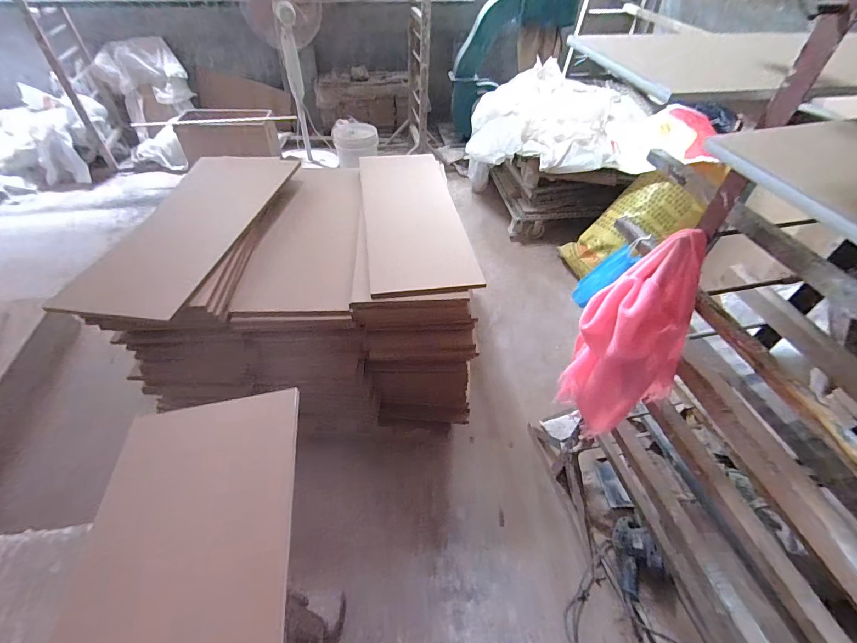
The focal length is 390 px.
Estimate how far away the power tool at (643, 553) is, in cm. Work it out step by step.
Edge pixels: (614, 523), (638, 601)
Physical size across the line of sight ≈ 25.6 cm
Size in the image = √((638 - 614)² + (601 - 523)²) = 82 px
Depth = focal length · physical size / size in the image = 390 · 25.6 / 82 = 121.8 cm
